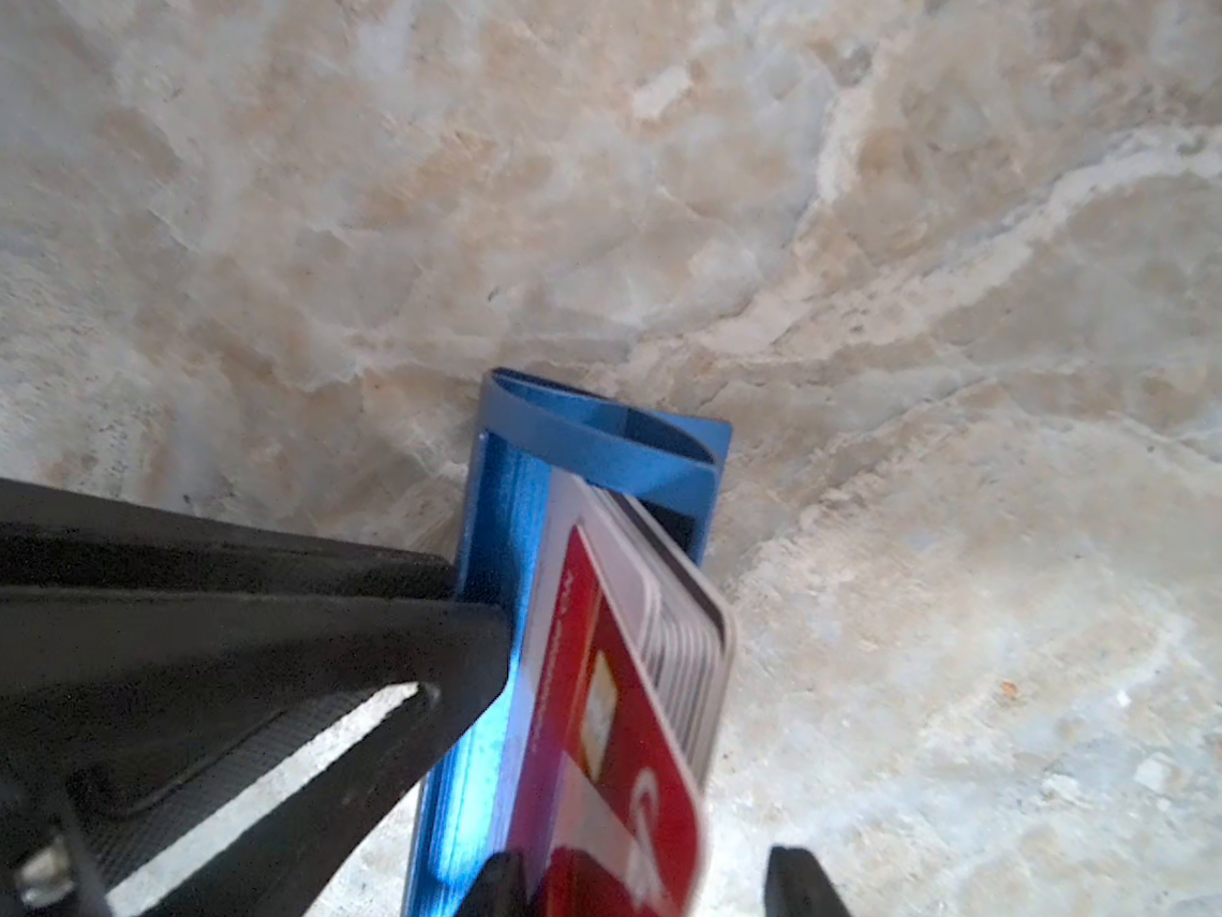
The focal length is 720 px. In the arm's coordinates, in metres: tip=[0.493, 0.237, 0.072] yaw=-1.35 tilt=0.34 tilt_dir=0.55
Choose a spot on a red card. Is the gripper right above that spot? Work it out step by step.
Red card: at (610, 794)
Spot straight below the gripper: (638, 898)
Gap right in the image ≈ -0.001 m
Gap up in the image ≈ 0.021 m
Image right, in the arm's axes = (cos(yaw), sin(yaw)) = (cos(-1.35), sin(-1.35)) = (0.219, -0.976)
Image up, in the arm's axes = (-sin(yaw), cos(yaw)) = (0.976, 0.219)
Move = gap right * image right + gap up * image up = -0.001 * (0.219, -0.976) + 0.021 * (0.976, 0.219) = (0.020, 0.006) m
New position = tip + move = (0.493, 0.237) + (0.020, 0.006) = (0.513, 0.243) m
Length of the move = sqrt(0.020^2 + 0.006^2) = 0.021 m
Lined up (within 0.02 m)? 0.021 >= 0.02, so no
